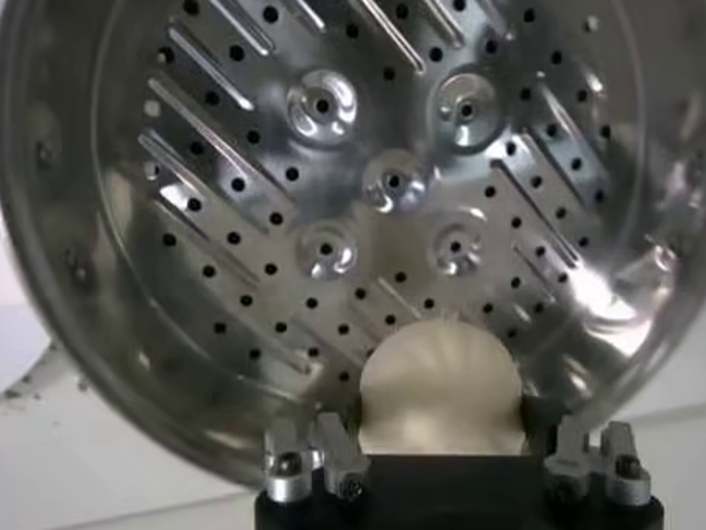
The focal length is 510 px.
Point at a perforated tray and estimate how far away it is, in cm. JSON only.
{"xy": [381, 184], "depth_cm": 26.9}
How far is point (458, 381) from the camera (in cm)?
22.7
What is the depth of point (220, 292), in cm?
27.6
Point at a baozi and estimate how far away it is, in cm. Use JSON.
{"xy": [437, 387], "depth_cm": 22.7}
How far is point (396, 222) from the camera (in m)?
0.277
